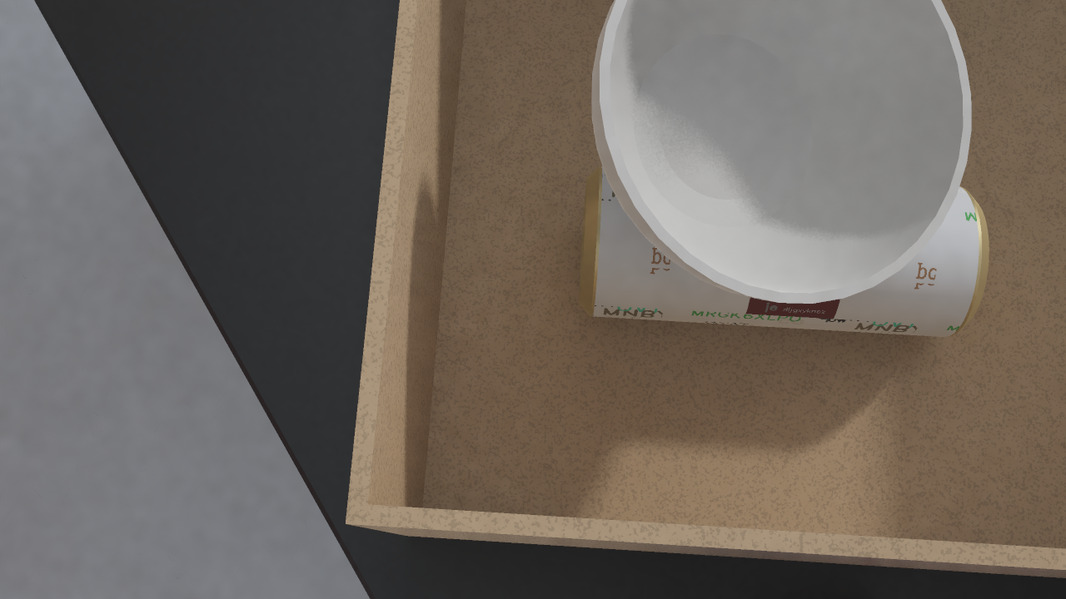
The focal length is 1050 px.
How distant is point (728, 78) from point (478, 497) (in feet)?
0.557

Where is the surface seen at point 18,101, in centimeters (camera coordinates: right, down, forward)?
(-67.5, -26.1, 137.9)

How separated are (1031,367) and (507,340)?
19.4 centimetres

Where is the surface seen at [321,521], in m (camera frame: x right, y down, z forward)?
(-0.251, 0.263, 1.243)

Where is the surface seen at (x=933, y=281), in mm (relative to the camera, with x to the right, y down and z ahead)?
(132, -6, 346)

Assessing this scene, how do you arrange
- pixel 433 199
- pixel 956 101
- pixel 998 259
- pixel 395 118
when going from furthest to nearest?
1. pixel 998 259
2. pixel 433 199
3. pixel 956 101
4. pixel 395 118

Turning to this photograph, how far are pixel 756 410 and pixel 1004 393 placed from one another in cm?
9.1

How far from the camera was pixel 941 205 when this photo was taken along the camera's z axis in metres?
0.310

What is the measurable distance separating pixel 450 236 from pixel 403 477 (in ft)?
0.366

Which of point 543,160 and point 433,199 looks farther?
point 543,160

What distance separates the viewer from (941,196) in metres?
0.313

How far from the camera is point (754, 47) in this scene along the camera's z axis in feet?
1.140

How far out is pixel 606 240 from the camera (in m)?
0.347

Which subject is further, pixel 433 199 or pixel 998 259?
pixel 998 259

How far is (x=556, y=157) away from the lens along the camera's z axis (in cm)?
41.0

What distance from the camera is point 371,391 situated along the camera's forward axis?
27.0cm

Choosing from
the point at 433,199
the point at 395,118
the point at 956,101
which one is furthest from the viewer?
the point at 433,199

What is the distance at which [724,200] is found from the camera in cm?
34.3

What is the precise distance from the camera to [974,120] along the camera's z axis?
41.2 cm

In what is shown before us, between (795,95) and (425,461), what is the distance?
0.593ft

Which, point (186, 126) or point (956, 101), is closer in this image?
point (956, 101)

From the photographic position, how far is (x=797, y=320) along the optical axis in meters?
0.360

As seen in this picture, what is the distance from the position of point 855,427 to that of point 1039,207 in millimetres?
114
